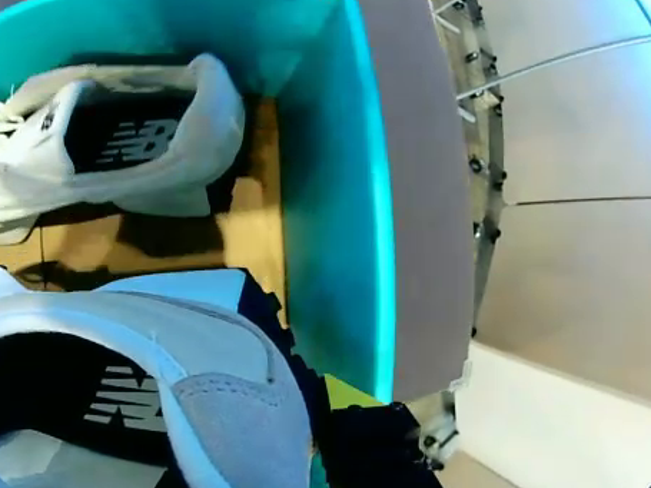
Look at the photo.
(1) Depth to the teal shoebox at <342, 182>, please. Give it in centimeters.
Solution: around 14.9 centimeters
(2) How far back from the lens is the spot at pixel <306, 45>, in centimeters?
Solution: around 16.8 centimeters
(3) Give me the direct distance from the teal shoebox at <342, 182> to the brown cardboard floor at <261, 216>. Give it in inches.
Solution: around 4.3 inches
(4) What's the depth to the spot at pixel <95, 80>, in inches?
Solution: around 4.4 inches
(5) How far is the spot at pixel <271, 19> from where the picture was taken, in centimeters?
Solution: around 13.9 centimeters
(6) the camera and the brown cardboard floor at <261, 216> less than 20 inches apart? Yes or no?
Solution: yes
